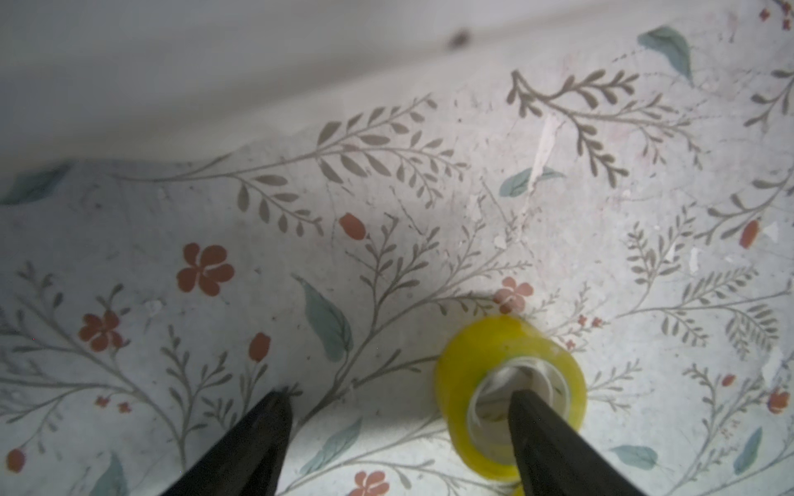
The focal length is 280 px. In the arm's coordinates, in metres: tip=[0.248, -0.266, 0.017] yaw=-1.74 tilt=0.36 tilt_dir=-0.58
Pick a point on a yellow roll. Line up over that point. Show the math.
Yellow roll: pixel (500, 342)
Where the gripper would land: (394, 391)
Offset right in the picture ≈ 0.033 m
Offset up in the picture ≈ 0.023 m
Picture right, in the arm's axes = (cos(yaw), sin(yaw)) = (cos(-1.74), sin(-1.74)) = (-0.168, -0.986)
Picture up, in the arm's axes = (-sin(yaw), cos(yaw)) = (0.986, -0.168)
Move = offset right × picture right + offset up × picture up = 0.033 × (-0.168, -0.986) + 0.023 × (0.986, -0.168) = (0.017, -0.036) m
Target = tip + move = (0.248, -0.266) + (0.017, -0.036) = (0.265, -0.302) m
Distance to move = √(0.017² + (-0.036)²) = 0.040 m
Lined up to begin with (within 0.02 m)? 0.040 ≥ 0.02, so no
